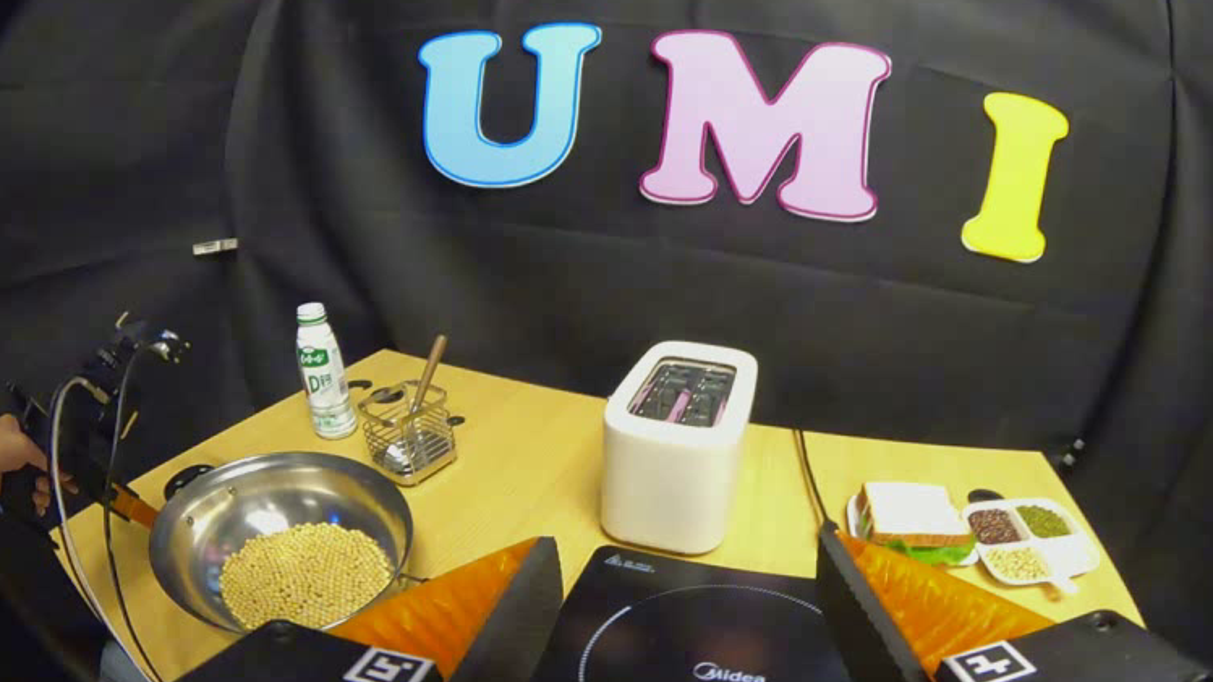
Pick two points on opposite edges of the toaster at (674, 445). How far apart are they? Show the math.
Real span ≈ 12.1 cm
Endpoints: (603, 431), (740, 458)
Apparent span = √((740 - 603)² + (458 - 431)²) = 140 px
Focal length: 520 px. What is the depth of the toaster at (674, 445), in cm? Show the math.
Distance = focal length · real span / apparent span = 520 · 12.1 / 140 = 44.9 cm
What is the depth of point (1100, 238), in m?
0.702
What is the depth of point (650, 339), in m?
0.867
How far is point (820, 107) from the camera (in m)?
0.726
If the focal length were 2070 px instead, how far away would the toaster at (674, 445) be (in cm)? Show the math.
Distance = focal length · real span / apparent span = 2070 · 12.1 / 140 = 178.9 cm
